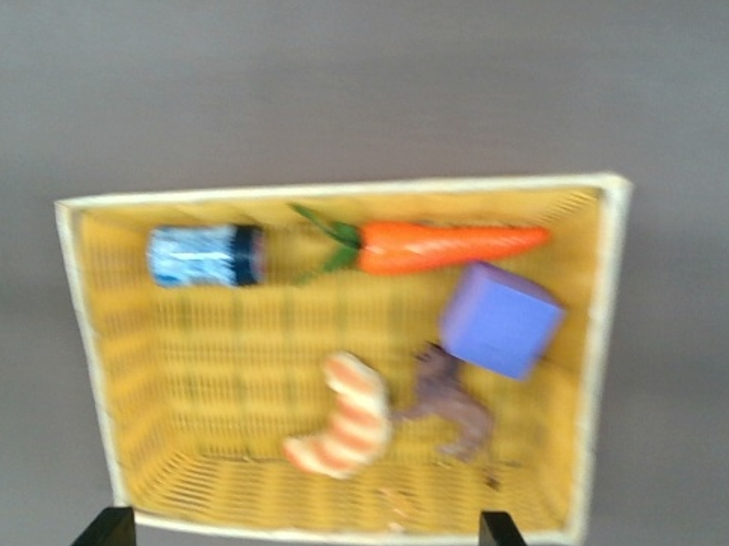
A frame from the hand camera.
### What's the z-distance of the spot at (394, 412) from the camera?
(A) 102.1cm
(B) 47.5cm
(B)

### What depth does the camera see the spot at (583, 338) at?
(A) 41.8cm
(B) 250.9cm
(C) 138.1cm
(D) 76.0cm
(A)

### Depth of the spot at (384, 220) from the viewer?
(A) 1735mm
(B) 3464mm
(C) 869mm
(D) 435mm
(D)

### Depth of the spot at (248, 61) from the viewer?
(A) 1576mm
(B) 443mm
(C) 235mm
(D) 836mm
(B)

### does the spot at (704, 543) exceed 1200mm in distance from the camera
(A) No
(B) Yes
(A)

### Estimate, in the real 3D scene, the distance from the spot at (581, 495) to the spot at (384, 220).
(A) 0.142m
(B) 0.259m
(B)

